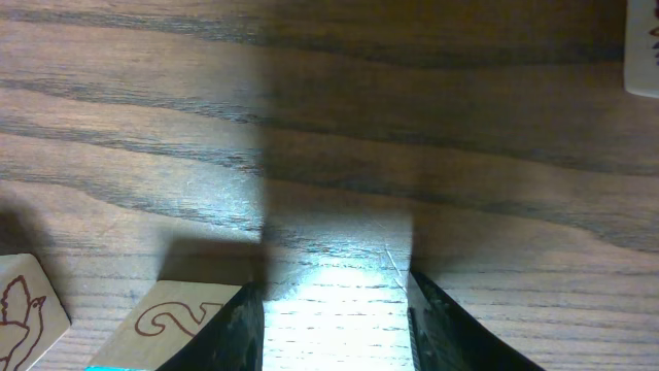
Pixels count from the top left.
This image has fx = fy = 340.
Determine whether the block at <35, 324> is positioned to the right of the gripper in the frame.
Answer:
no
